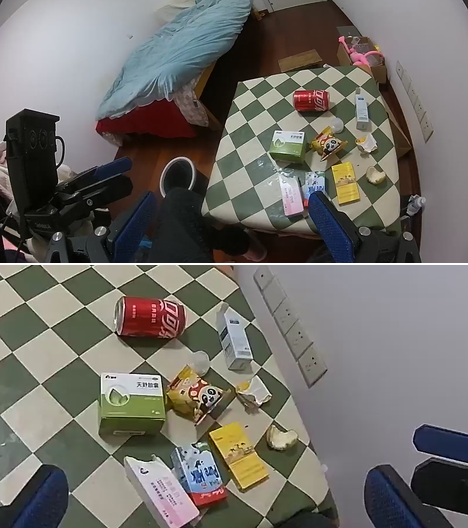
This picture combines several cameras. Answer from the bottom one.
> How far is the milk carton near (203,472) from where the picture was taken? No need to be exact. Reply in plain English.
475 mm or so.
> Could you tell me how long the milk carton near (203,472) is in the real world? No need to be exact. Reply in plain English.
Roughly 87 mm at its longest.
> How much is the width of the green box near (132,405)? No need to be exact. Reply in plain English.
Approximately 88 mm.
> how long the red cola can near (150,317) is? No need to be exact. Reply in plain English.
I'd put the red cola can near (150,317) at 117 mm.
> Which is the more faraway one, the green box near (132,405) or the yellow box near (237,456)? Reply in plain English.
The yellow box is more distant.
